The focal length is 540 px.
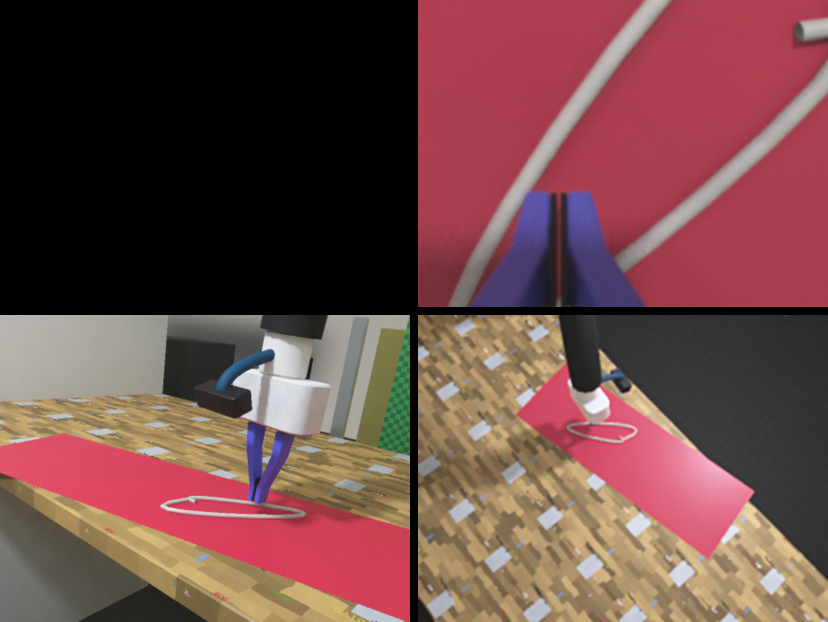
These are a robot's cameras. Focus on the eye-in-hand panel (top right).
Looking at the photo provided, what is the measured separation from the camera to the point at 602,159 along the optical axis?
164mm

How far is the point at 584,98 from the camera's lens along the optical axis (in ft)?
0.49

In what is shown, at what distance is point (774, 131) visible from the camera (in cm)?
16.1

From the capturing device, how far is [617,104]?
156 millimetres

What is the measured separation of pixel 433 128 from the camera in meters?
0.15

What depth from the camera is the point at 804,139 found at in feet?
0.56

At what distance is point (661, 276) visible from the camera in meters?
0.19
